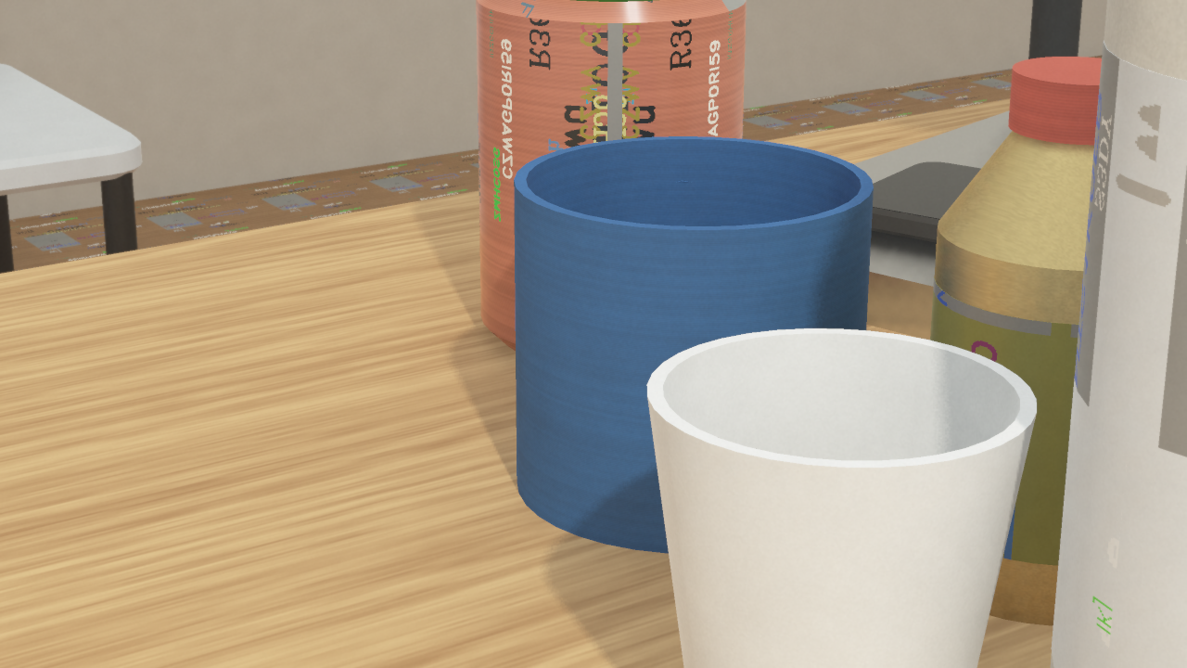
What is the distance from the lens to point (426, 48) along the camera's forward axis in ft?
11.642

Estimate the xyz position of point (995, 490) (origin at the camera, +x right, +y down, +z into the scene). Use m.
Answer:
(0.071, 0.028, 0.367)

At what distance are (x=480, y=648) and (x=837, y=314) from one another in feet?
0.390

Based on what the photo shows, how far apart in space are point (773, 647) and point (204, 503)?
20.5cm

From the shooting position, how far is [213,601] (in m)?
0.477

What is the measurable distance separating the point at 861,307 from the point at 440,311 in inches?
7.89

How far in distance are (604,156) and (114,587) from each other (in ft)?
0.558

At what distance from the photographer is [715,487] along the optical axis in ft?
1.199

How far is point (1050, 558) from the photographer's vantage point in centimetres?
46.1

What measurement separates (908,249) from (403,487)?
21.9 cm

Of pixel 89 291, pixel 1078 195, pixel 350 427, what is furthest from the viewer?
pixel 89 291

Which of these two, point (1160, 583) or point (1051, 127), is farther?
point (1051, 127)

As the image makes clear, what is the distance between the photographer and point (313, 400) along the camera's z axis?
598 millimetres

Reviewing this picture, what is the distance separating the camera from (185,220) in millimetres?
3232

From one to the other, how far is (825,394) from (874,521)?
0.066 m

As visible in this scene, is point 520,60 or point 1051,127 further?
point 520,60

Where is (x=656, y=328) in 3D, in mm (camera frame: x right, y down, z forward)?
(15, -1, 484)

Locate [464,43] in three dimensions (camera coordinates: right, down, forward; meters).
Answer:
(-0.224, -0.503, 3.586)

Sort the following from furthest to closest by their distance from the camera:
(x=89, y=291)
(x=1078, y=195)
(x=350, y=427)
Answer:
(x=89, y=291) > (x=350, y=427) > (x=1078, y=195)

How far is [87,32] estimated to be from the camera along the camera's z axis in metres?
3.216

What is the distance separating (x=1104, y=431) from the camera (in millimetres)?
337

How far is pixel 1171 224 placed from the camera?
1.033 feet

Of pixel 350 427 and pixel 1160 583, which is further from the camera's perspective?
pixel 350 427
